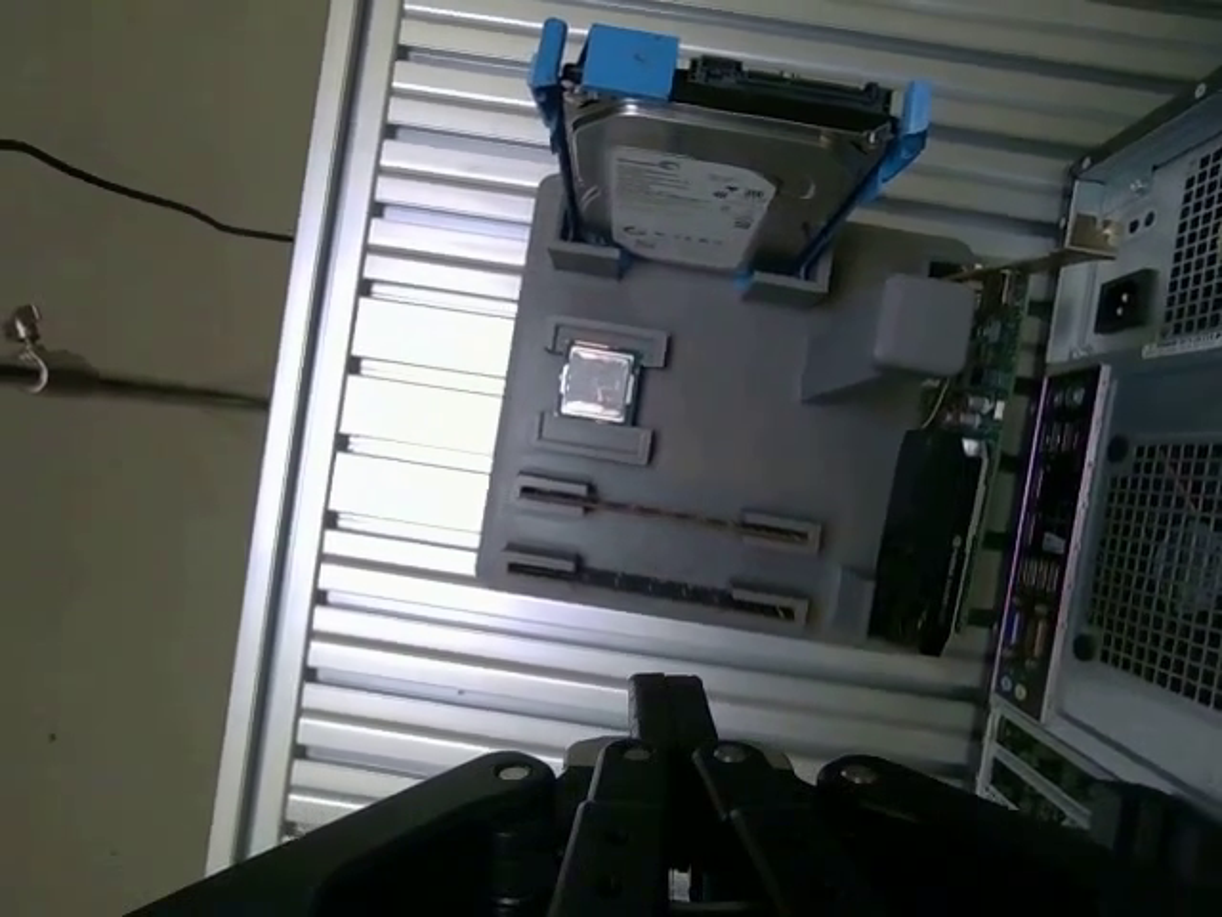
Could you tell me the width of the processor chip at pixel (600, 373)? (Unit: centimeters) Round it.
Approximately 4 cm.
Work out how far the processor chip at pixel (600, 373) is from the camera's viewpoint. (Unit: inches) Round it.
Approximately 14 in.
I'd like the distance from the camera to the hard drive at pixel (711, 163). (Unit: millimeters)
Approximately 249 mm.
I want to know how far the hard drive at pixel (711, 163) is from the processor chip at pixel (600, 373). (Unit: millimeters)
Approximately 128 mm.
